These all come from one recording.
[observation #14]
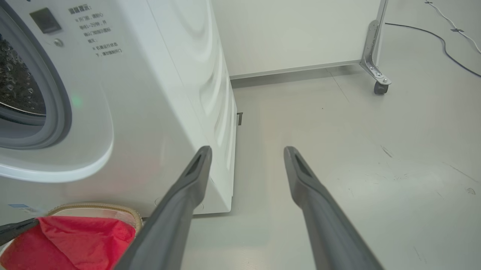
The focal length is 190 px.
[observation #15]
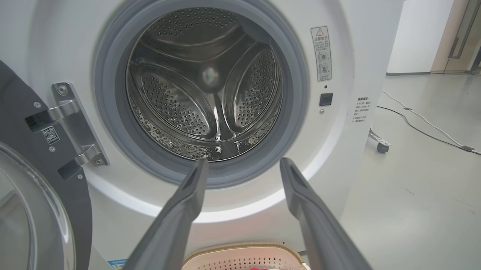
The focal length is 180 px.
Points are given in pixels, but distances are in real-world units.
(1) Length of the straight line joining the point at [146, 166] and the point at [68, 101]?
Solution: About 14.2 centimetres.
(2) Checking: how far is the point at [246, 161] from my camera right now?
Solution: It's roughly 32.7 centimetres from the lens.
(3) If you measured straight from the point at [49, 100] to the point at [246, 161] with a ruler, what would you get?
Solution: Around 29.8 centimetres.
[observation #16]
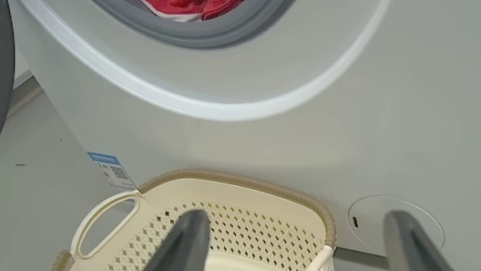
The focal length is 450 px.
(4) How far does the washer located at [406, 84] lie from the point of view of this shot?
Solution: 33.2 centimetres, roughly.
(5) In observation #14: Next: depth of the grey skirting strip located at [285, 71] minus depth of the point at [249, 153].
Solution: It's 21.5 centimetres deeper.
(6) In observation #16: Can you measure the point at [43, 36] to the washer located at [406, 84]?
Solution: They're about 38.9 centimetres apart.
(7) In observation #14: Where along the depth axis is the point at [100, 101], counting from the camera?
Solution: The camera is 22.0 centimetres from the point at [100, 101].
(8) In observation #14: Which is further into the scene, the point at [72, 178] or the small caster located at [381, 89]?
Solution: I think the small caster located at [381, 89].
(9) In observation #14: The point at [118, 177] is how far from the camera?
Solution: The point at [118, 177] sits about 31.1 centimetres away.
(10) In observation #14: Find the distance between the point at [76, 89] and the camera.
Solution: Roughly 21.4 centimetres from the viewpoint.
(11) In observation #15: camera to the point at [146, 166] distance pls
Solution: About 30.7 centimetres.
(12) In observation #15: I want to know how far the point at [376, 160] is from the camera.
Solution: Approximately 99.3 centimetres.
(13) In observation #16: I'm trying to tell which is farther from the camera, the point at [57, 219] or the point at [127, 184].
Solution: It would be the point at [57, 219].
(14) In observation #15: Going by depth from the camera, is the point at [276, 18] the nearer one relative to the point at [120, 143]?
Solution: yes
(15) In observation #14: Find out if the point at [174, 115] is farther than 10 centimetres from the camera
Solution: yes
